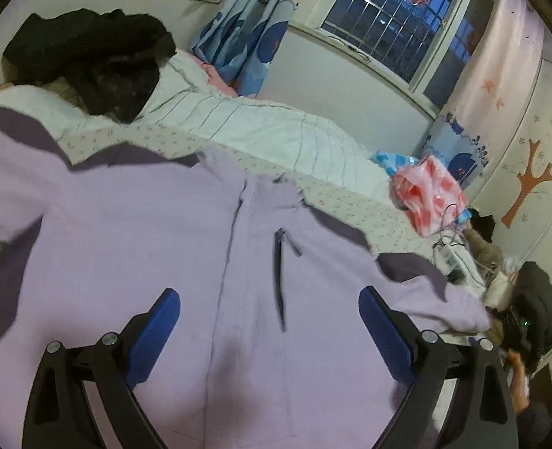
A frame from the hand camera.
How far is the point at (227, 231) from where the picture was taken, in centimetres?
28.2

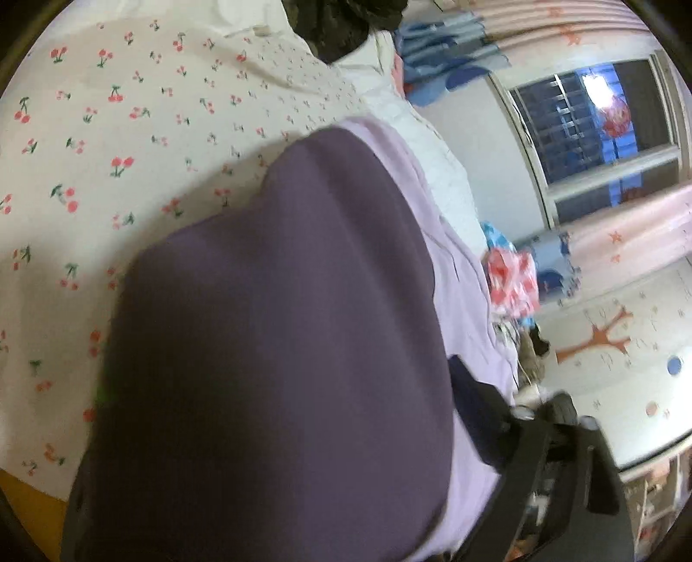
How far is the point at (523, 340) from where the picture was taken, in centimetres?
103.3

